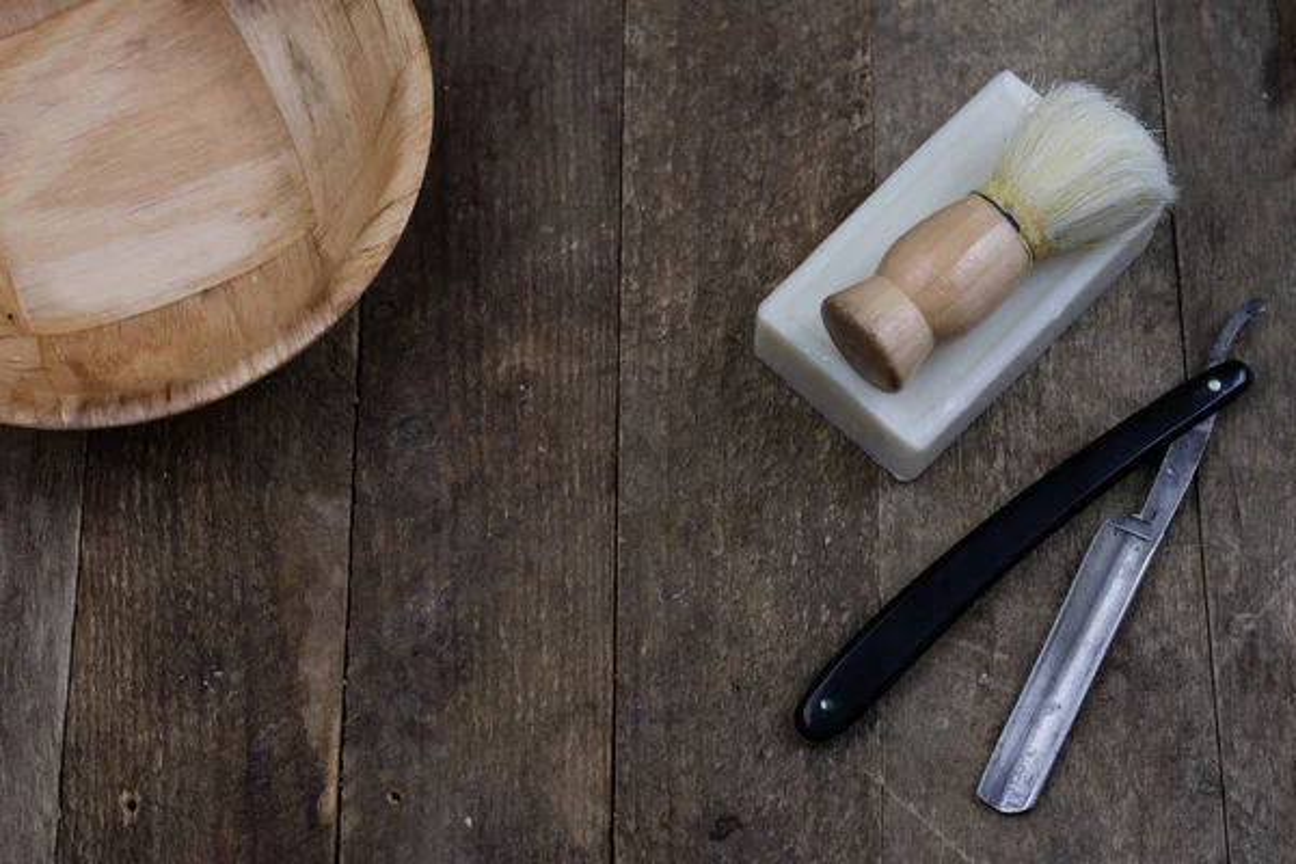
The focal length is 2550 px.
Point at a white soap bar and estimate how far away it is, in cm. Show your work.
Pixel: (951, 361)
Edges: (839, 426), (1037, 98)
Size in the image = √((1037 - 839)² + (426 - 98)²) = 383 px
True size ≈ 9.9 cm
Depth = focal length · true size / size in the image = 2550 · 9.9 / 383 = 65.9 cm
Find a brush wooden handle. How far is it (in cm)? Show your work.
Pixel: (927, 290)
Edges: (845, 357), (1009, 221)
Size in the image = √((1009 - 845)² + (357 - 221)²) = 213 px
True size ≈ 5.2 cm
Depth = focal length · true size / size in the image = 2550 · 5.2 / 213 = 62.3 cm
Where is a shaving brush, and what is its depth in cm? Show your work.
Pixel: (1003, 232)
Edges: (843, 353), (1141, 124)
Size in the image = √((1141 - 843)² + (353 - 124)²) = 376 px
True size ≈ 9.3 cm
Depth = focal length · true size / size in the image = 2550 · 9.3 / 376 = 63.1 cm
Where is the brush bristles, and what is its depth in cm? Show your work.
Pixel: (1078, 171)
Edges: (981, 191), (1163, 154)
Size in the image = √((1163 - 981)² + (191 - 154)²) = 186 px
True size ≈ 4.6 cm
Depth = focal length · true size / size in the image = 2550 · 4.6 / 186 = 63.1 cm
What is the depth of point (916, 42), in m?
0.701
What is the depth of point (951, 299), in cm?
62.4
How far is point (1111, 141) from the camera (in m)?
0.631
